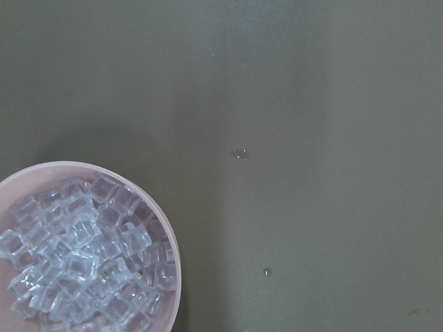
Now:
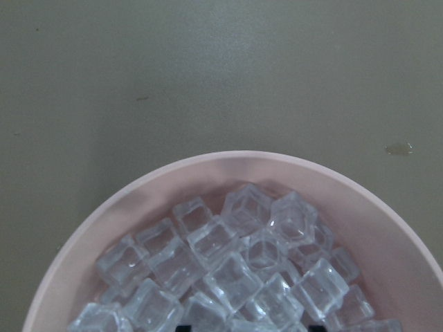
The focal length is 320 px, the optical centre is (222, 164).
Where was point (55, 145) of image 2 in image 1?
[7, 122]
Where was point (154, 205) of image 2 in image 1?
[44, 180]
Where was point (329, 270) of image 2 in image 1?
[144, 232]
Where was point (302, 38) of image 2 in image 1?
[189, 57]
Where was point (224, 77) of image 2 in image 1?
[126, 84]
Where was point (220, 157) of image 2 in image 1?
[66, 163]
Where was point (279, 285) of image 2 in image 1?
[111, 236]
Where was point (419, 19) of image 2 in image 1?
[286, 49]
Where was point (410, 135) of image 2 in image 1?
[253, 144]
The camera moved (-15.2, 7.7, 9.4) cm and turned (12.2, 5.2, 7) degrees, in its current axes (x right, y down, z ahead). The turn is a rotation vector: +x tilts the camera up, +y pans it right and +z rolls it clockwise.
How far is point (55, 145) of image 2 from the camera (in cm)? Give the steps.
In image 1: (7, 122)
Lens distortion: small
Corrected for the turn = (7, 122) rotated by (-12.2, -5.2, -7) degrees = (-38, 220)
Shift in x = -38 - 55 = -93 px
Pixels from centre = -38 - 222 = -260 px
Depth = (focal length × move right - pixels from centre × move ahead) / shift = (320 × (-15.2) - (-260) × 9.4) / (-93) = (-4864 - (-2444)) / (-93) = -2420 / (-93) = 26.0 cm
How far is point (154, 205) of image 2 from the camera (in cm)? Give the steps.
In image 1: (44, 180)
Lens distortion: small
Corrected for the turn = (44, 180) rotated by (-12.2, -5.2, -7) degrees = (3, 279)
Shift in x = 3 - 154 = -151 px
Pixels from centre = 3 - 222 = -219 px
Depth = (focal length × move right - pixels from centre × move ahead) / shift = (320 × (-15.2) - (-219) × 9.4) / (-151) = (-4864 - (-2058.6)) / (-151) = -2805.4 / (-151) = 18.6 cm
